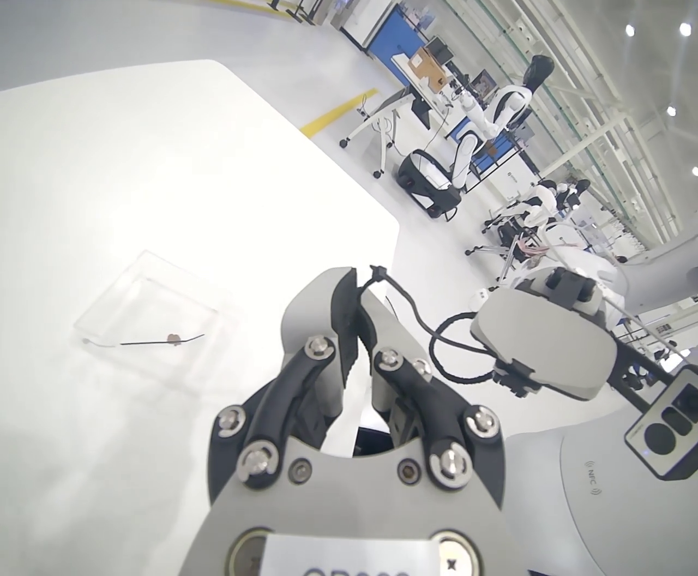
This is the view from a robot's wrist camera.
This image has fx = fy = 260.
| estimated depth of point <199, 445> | 231 millimetres |
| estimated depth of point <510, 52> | 4200 millimetres |
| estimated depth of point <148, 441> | 210 millimetres |
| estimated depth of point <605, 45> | 3424 millimetres |
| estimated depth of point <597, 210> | 4568 millimetres |
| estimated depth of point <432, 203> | 2725 millimetres |
